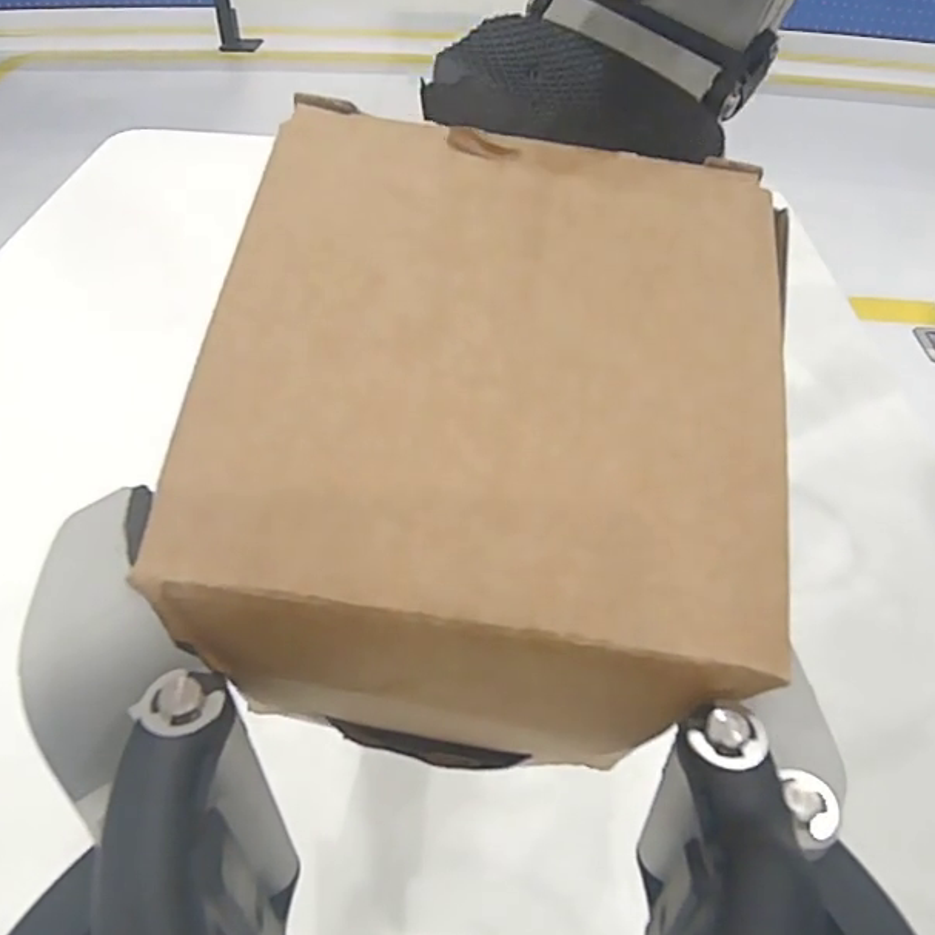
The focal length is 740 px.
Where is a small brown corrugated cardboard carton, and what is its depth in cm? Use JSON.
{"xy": [476, 481], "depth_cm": 9.2}
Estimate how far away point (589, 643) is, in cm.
8.4
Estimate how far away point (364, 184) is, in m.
0.116
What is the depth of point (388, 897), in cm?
24.0
